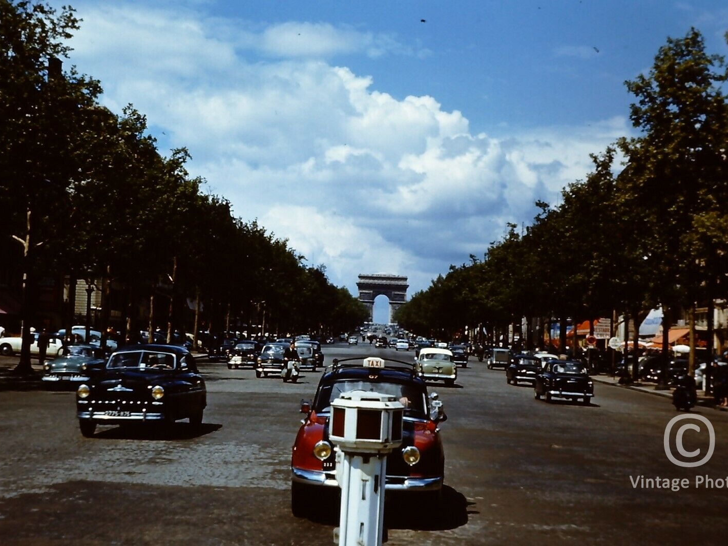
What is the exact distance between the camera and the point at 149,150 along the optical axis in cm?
5584

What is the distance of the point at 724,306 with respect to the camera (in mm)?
48047

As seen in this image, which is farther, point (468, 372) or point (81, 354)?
point (468, 372)

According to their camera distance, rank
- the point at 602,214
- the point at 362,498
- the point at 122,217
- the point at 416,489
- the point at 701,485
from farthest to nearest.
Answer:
the point at 602,214
the point at 122,217
the point at 701,485
the point at 416,489
the point at 362,498

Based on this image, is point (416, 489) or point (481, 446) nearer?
point (416, 489)

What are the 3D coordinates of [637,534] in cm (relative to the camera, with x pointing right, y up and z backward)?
(258, -247, -1032)

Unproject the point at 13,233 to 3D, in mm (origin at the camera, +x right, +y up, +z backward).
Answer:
(-13633, 1542, -42568)

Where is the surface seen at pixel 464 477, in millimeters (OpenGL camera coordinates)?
(1322, -2687, -14392)

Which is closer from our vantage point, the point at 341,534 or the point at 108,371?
the point at 341,534

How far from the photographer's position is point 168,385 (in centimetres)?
1817

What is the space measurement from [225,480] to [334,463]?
313 centimetres

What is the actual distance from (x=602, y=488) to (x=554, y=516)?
8.87 feet

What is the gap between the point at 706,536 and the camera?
10305 millimetres

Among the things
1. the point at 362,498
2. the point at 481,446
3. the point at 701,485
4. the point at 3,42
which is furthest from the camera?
the point at 3,42

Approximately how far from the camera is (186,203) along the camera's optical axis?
63051mm

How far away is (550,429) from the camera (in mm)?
23996

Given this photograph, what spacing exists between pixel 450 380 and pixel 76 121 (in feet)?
61.3

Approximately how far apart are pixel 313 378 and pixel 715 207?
20.7 meters

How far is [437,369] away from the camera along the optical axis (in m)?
46.5

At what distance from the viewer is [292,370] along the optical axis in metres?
44.0

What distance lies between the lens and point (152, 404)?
58.3ft

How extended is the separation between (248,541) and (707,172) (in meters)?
32.3

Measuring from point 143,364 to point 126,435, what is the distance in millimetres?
1380
